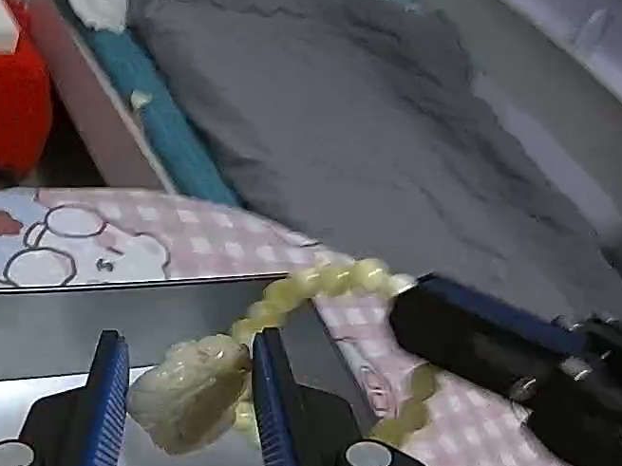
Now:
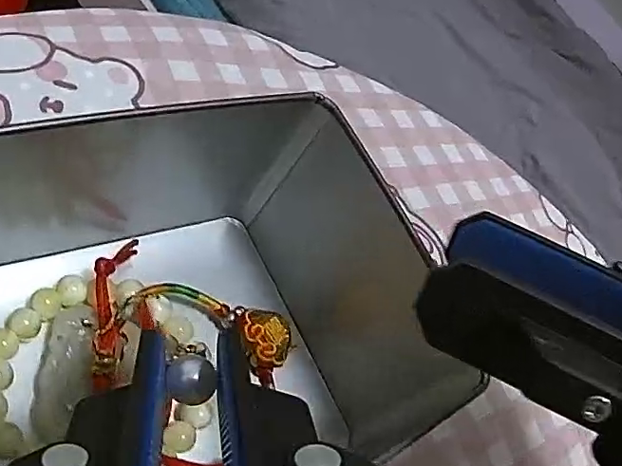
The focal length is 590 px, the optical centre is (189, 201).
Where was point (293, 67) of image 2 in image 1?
[282, 245]
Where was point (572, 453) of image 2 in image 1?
out of view
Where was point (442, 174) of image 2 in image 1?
hidden
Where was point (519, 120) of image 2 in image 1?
[488, 281]
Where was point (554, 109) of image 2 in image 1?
[522, 269]
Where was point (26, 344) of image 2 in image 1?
hidden
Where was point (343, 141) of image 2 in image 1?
[309, 305]
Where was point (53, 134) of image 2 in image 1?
[130, 291]
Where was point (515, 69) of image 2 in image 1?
[487, 234]
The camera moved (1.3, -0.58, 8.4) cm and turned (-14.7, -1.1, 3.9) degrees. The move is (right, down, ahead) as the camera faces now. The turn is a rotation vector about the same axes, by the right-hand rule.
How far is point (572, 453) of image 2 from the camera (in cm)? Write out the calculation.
In image 1: out of view, so can't triangulate
Depth ≈ 20.3 cm
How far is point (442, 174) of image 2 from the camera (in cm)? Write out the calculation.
In image 1: hidden, so can't triangulate
Depth ≈ 27.7 cm
